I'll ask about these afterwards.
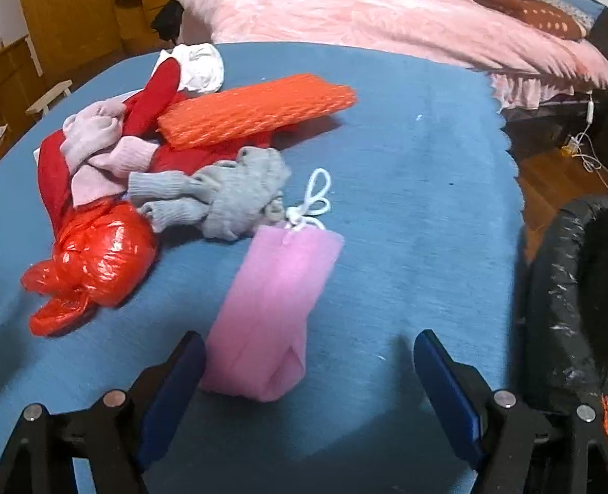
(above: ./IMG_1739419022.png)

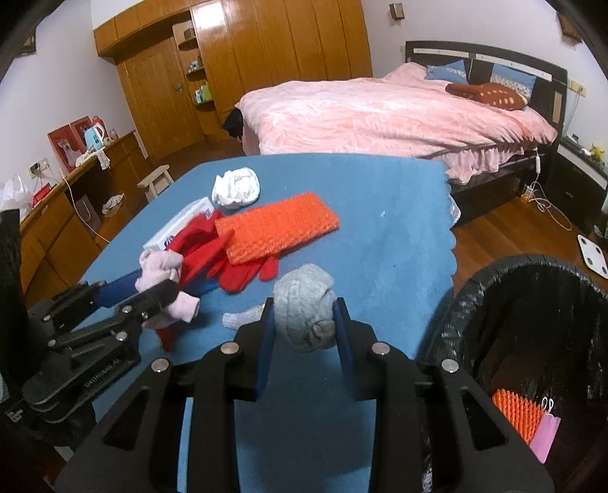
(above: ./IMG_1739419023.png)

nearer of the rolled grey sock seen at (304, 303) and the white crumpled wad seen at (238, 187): The rolled grey sock.
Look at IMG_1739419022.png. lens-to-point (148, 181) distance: 122 millimeters.
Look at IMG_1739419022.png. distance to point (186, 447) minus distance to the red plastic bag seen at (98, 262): -21 millimeters.
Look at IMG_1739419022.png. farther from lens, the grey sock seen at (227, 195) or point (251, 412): The grey sock seen at (227, 195).
